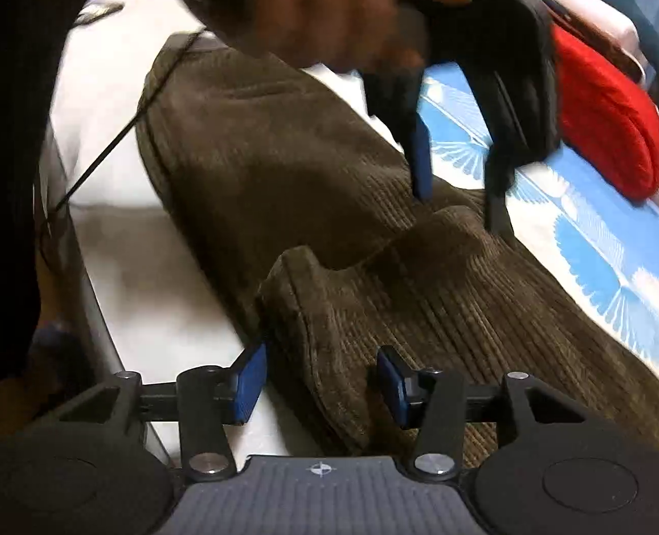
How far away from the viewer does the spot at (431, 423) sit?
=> Its depth is about 72 millimeters.
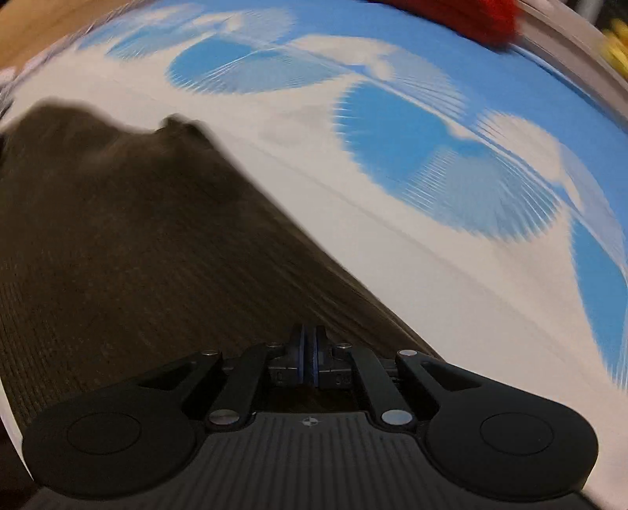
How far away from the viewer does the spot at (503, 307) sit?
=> Its depth is about 204 millimeters.
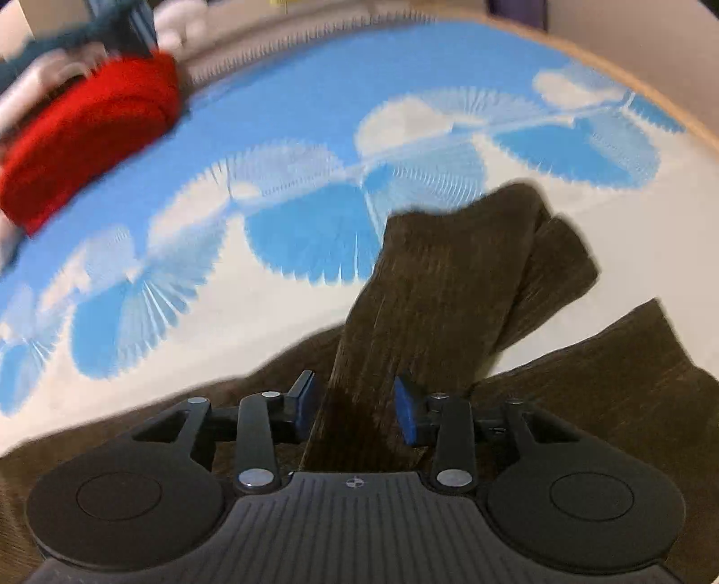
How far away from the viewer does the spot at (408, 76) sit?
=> Its depth is about 505 millimeters.
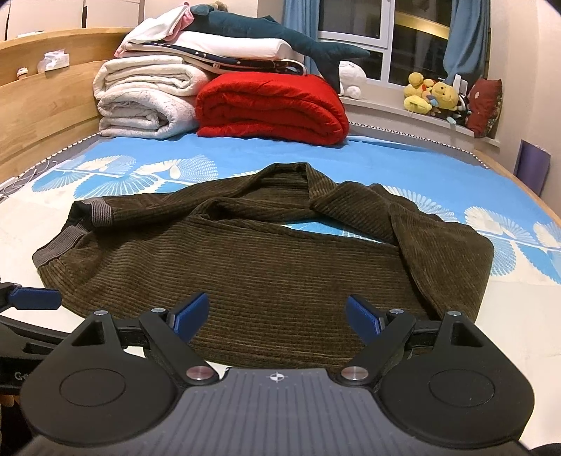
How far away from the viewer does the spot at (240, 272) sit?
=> Its depth is about 357 millimeters.
